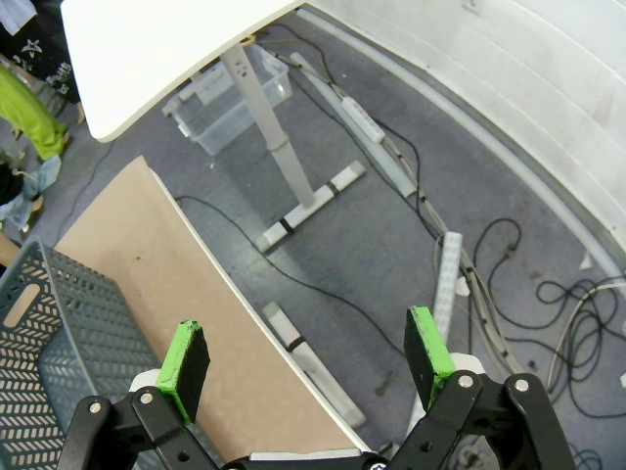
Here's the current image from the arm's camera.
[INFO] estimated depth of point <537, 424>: 0.071 metres
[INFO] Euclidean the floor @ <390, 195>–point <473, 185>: 0.327 metres
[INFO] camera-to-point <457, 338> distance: 1.110 metres
